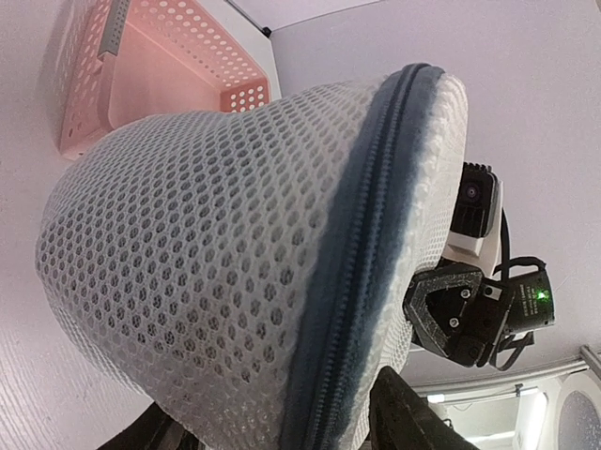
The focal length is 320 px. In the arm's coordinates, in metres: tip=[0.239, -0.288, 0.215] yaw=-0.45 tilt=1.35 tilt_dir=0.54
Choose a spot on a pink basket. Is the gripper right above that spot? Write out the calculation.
Pink basket: at (155, 56)
Where the gripper would land: (23, 345)
Gap right in the image ≈ 0.020 m
Gap up in the image ≈ 0.346 m
Image right, in the arm's axes = (cos(yaw), sin(yaw)) = (cos(-0.45), sin(-0.45)) = (0.900, -0.435)
Image up, in the arm's axes = (-sin(yaw), cos(yaw)) = (0.435, 0.900)
Move = gap right × image right + gap up × image up = 0.020 × (0.900, -0.435) + 0.346 × (0.435, 0.900) = (0.169, 0.303) m
Goal = tip + move = (0.239, -0.288) + (0.169, 0.303) = (0.408, 0.015) m
Length of the move = √(0.169² + 0.303²) = 0.347 m
Lined up (within 0.02 m)? 0.347 ≥ 0.02, so no
